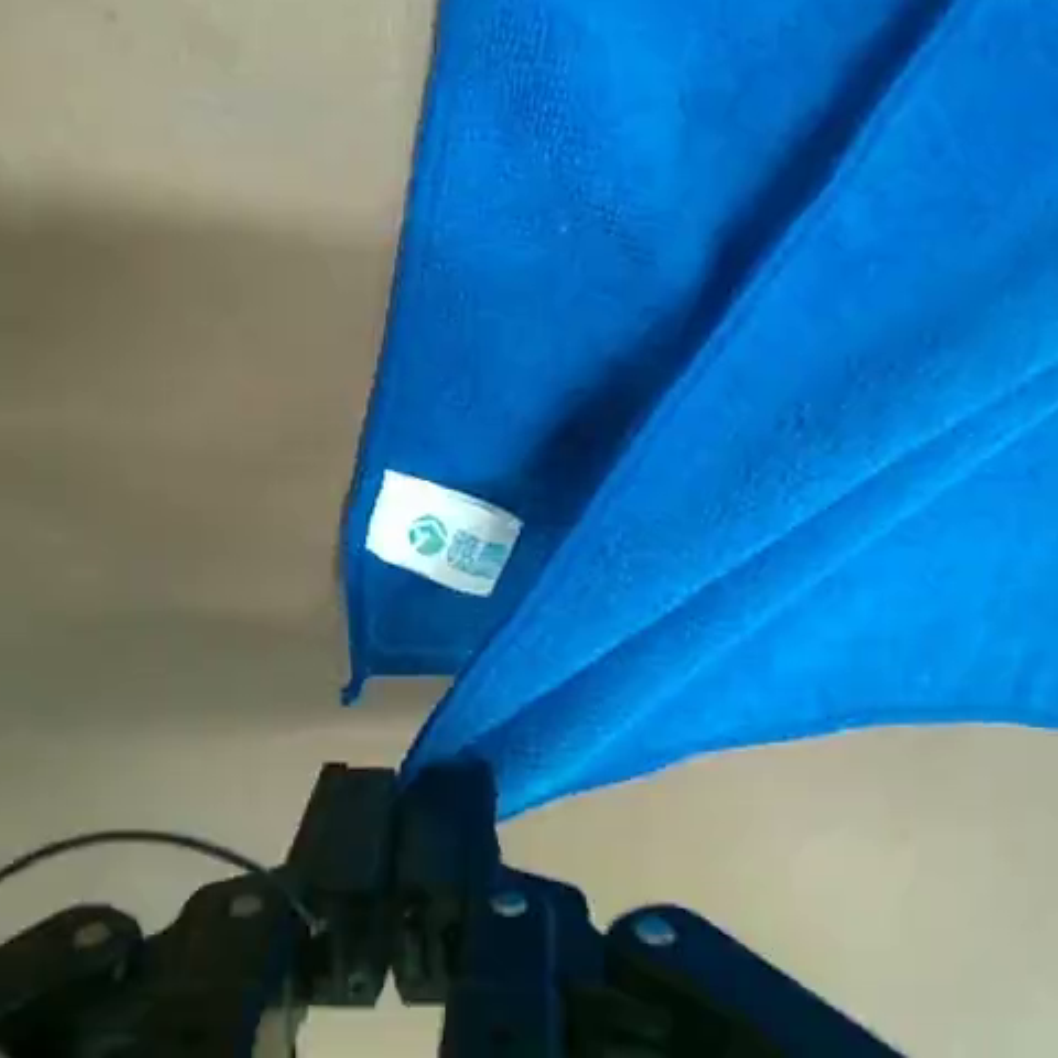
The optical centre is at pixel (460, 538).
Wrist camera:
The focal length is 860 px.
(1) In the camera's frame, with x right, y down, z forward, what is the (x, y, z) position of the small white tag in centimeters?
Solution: (-0.4, -0.1, 19.8)
